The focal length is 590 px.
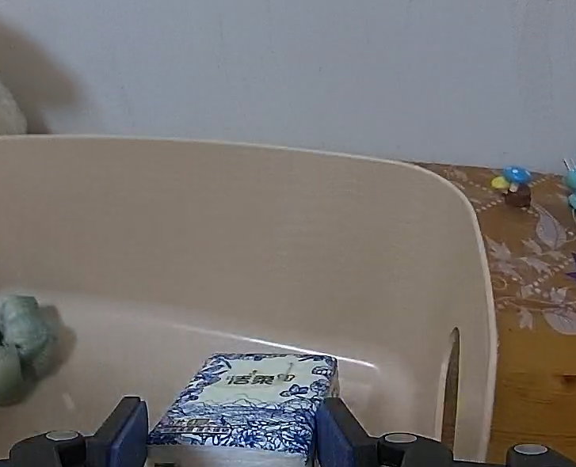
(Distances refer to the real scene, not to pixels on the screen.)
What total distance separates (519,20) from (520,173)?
0.12 meters

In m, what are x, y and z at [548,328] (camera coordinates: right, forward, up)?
(0.161, 0.336, -0.055)

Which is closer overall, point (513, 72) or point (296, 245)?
point (296, 245)

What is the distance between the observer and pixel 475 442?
5.54 inches

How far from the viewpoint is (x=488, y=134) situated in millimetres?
480

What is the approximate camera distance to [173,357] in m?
0.32

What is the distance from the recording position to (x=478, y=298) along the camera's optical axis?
191 mm

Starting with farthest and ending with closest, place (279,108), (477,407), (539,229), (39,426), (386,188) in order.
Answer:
(279,108) > (539,229) > (39,426) > (386,188) > (477,407)

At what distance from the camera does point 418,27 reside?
436 millimetres

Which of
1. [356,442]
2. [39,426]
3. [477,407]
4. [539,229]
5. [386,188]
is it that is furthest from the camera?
[539,229]

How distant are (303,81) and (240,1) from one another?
83 millimetres

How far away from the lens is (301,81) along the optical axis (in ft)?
1.55

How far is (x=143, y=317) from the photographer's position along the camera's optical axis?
33.4cm

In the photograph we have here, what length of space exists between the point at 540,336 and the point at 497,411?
0.223 ft

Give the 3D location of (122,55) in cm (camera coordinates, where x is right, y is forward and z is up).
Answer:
(-13.8, 47.4, 15.4)

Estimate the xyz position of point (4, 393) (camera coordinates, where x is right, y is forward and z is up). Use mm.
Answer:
(-150, 279, -84)

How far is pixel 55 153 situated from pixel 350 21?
0.846ft

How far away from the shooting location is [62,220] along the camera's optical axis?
30.9cm

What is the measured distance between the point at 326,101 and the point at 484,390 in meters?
0.36

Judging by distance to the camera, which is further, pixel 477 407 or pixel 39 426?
pixel 39 426

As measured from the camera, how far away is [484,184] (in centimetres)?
47.1

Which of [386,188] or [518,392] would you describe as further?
[518,392]

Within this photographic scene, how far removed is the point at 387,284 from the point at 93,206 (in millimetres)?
157
